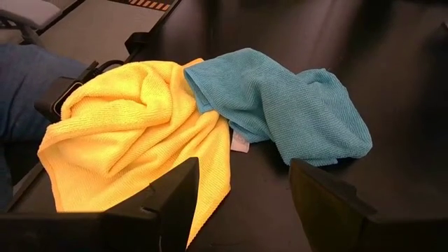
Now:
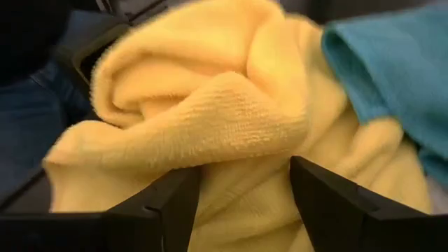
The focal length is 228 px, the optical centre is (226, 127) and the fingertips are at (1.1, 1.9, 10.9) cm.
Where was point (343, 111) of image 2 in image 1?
[194, 110]
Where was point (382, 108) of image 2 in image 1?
[208, 106]
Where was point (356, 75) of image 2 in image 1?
[198, 92]
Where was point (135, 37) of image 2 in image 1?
[82, 89]
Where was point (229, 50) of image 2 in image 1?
[129, 91]
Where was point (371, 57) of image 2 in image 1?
[200, 83]
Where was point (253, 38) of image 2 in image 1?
[141, 84]
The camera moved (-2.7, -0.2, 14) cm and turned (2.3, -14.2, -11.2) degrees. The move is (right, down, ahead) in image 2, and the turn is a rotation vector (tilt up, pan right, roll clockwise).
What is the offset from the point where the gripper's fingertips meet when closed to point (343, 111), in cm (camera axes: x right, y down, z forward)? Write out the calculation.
In image 1: (194, 110)
Lens distortion: small
With the camera's turn undone = (194, 110) rotated by (-2.3, 14.2, 11.2) degrees = (253, 119)
Parallax in x = 253 − 343 = -90 px
Pixels from centre = 253 − 226 = 27 px
Depth = (focal length × move right − pixels from centre × move ahead) / parallax = (228 × (-2.7) − 27 × 14) / (-90) = (-615.6 − 378) / (-90) = -993.6 / (-90) = 11.0 cm
Right of the camera = (x − centre x) × depth / focal length = (343 − 226) × 11.0 / 228 = 5.6 cm
Down from the camera = (y − centre y) × depth / focal length = (111 − 127) × 11.0 / 228 = -0.8 cm
From the fingertips = (right, down, depth) − fingertips = (5.6, -0.8, 11.0) − (1.1, 1.9, 10.9) = (4.5, -2.7, 0.1) cm
Between the fingers? no
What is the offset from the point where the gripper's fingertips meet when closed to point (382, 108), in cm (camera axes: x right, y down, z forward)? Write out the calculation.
In image 1: (208, 106)
Lens distortion: small
With the camera's turn undone = (208, 106) rotated by (-2.3, 14.2, 11.2) degrees = (268, 117)
Parallax in x = 268 − 382 = -114 px
Pixels from centre = 268 − 226 = 42 px
Depth = (focal length × move right − pixels from centre × move ahead) / parallax = (228 × (-2.7) − 42 × 14) / (-114) = (-615.6 − 588) / (-114) = -1203.6 / (-114) = 10.6 cm
Right of the camera = (x − centre x) × depth / focal length = (382 − 226) × 10.6 / 228 = 7.3 cm
Down from the camera = (y − centre y) × depth / focal length = (108 − 127) × 10.6 / 228 = -0.9 cm
From the fingertips = (right, down, depth) − fingertips = (7.3, -0.9, 10.6) − (1.1, 1.9, 10.9) = (6.2, -2.8, -0.3) cm
Between the fingers? no
